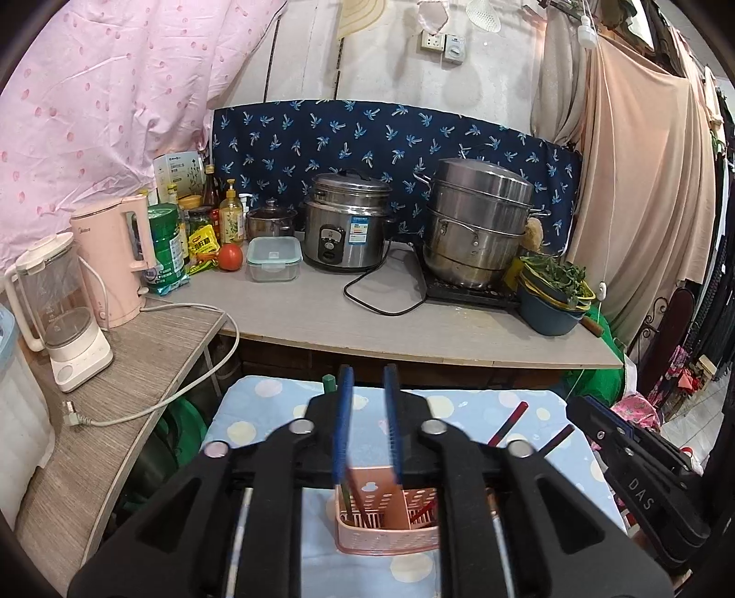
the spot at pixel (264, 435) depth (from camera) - 14.8 in
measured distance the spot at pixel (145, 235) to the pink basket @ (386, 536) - 23.7 in
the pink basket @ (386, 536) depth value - 6.9 in
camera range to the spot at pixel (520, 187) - 22.9 in
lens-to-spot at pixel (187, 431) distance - 20.5 in
